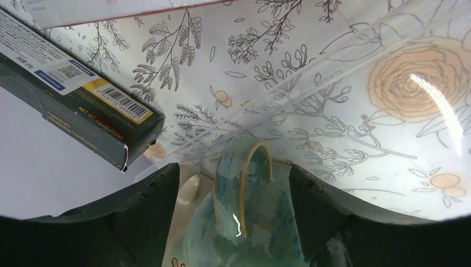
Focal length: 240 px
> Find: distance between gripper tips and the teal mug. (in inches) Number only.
1.6
